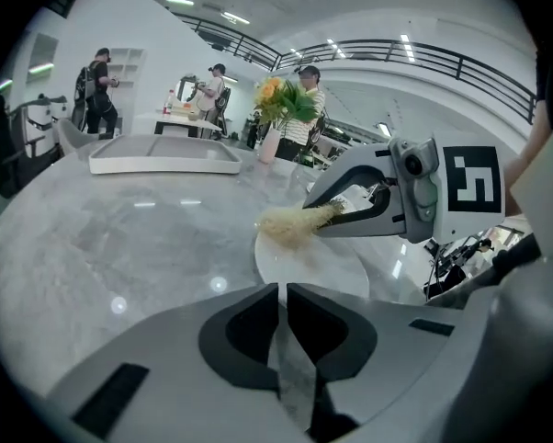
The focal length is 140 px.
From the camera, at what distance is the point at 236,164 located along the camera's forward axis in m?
0.290

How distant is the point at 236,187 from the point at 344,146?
2.739 m

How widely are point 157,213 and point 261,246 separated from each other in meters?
0.132

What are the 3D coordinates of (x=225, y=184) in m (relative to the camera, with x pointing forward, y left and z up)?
(0.252, 0.098, 0.071)

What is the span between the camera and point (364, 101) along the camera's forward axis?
7.960ft

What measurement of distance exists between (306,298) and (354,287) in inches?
4.17

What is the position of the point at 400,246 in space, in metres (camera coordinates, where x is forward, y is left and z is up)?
(0.336, -0.377, -0.081)

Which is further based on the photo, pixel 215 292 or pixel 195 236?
pixel 195 236

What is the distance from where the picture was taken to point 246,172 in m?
0.341

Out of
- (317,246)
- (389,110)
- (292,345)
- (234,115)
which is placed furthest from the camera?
(234,115)

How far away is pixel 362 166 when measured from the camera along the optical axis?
118 mm

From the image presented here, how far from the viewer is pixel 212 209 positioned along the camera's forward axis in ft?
0.599

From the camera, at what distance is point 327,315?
6.3cm

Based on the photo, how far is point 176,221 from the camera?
143 millimetres

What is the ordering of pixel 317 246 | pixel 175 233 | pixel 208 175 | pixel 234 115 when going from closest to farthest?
pixel 175 233
pixel 317 246
pixel 208 175
pixel 234 115

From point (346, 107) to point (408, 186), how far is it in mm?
4889

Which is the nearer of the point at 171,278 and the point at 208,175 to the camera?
the point at 171,278

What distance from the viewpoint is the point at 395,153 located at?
101mm

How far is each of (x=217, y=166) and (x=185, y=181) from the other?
0.256 ft

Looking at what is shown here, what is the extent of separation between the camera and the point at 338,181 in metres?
0.131

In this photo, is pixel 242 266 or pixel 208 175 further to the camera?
pixel 208 175

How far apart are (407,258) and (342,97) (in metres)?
4.550

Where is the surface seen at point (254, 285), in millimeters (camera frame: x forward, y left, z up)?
(122, 20, -59)
